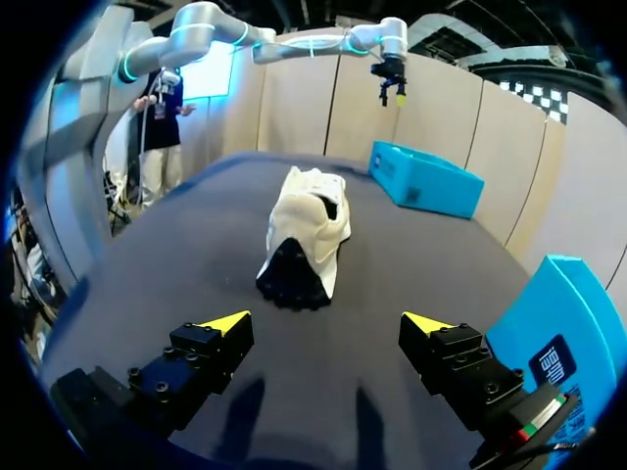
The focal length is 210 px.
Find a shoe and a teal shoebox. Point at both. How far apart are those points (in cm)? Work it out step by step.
Shoe: pixel (310, 224), depth ~ 18.4 cm
Teal shoebox: pixel (418, 180), depth ~ 49.9 cm
Offset in the image plane ~ 29.9 cm
Depth offset = 49.9 - 18.4 = 31.5 cm
Straight-line distance = sqrt(offset in the image plane**2 + depth offset**2) = sqrt(29.9**2 + 31.5**2) = 43.4 cm
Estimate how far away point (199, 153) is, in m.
1.837
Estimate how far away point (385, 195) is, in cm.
59.9
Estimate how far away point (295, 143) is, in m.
1.803
